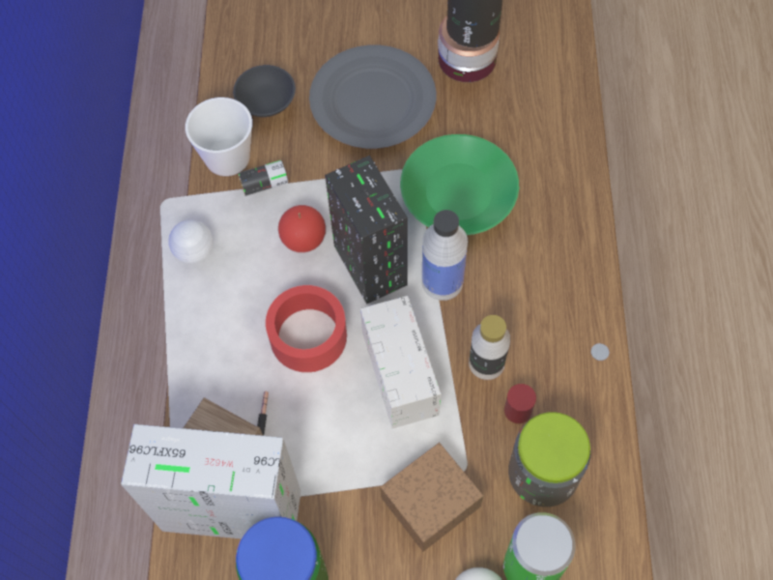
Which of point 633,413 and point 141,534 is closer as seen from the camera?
point 633,413

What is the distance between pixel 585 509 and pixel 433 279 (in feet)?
1.090

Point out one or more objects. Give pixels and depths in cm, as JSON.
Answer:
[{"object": "box", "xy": [431, 496], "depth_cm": 118.9}]

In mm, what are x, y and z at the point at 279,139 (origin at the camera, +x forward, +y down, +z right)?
(1471, -211, -150)

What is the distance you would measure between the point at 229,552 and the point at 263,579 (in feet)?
0.565

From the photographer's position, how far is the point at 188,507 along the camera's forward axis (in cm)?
111.0

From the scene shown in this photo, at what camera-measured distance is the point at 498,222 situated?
1.377 meters

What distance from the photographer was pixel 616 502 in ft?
4.048

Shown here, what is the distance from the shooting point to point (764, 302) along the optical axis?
2.145 metres

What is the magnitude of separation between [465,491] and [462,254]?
28.1 centimetres

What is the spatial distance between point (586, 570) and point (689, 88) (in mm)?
1494

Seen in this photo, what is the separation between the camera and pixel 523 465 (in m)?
1.161

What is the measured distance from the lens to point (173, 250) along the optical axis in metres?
1.350

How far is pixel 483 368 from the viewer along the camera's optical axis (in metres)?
1.276

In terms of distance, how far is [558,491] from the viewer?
3.831ft

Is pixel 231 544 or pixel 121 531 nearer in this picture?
pixel 231 544

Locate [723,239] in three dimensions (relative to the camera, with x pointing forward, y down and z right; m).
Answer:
(2.212, -0.107, 0.712)

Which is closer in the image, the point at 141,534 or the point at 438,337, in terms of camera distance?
the point at 438,337
